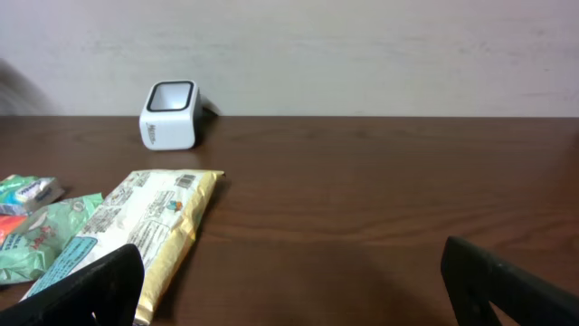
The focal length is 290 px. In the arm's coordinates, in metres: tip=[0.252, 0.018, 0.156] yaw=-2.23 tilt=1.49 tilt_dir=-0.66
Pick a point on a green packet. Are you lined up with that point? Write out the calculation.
Green packet: at (33, 245)
Going straight down, the gripper lands: below the image
Gap right in the image ≈ -0.243 m
Gap up in the image ≈ 0.133 m
Image right, in the arm's axes = (cos(yaw), sin(yaw)) = (cos(-2.23), sin(-2.23)) = (-0.612, -0.790)
Image up, in the arm's axes = (-sin(yaw), cos(yaw)) = (0.790, -0.612)
Move = gap right × image right + gap up × image up = -0.243 × (-0.612, -0.790) + 0.133 × (0.790, -0.612) = (0.254, 0.111) m
Target = tip + move = (0.252, 0.018) + (0.254, 0.111) = (0.506, 0.129) m
Distance to move = √(0.254² + 0.111²) = 0.277 m
Lined up (within 0.02 m)? 0.277 ≥ 0.02, so no
